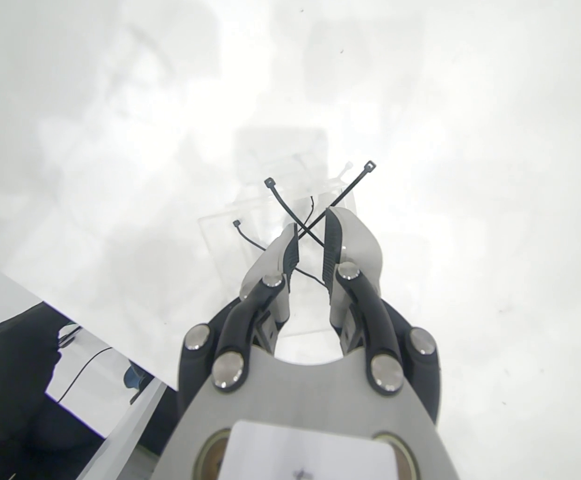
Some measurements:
The camera is separated from the point at (518,50) by 0.10 m.
From where the picture was taken, the point at (542,329) is about 0.16 m away.
From the camera's viewpoint, the farther of the point at (487,447) and the point at (533,270) is the point at (487,447).
The distance of the point at (542,329) from the point at (98,365) is about 1.78 m.
The distance from the camera to the point at (98,365) is 1.29 m.
Relative to the camera, the point at (375,147) sits at a depth of 0.13 m.
The distance from the camera to the point at (193,385) is 0.07 m.
The estimated distance from the point at (518,50) to the point at (533,270) is 0.15 m.
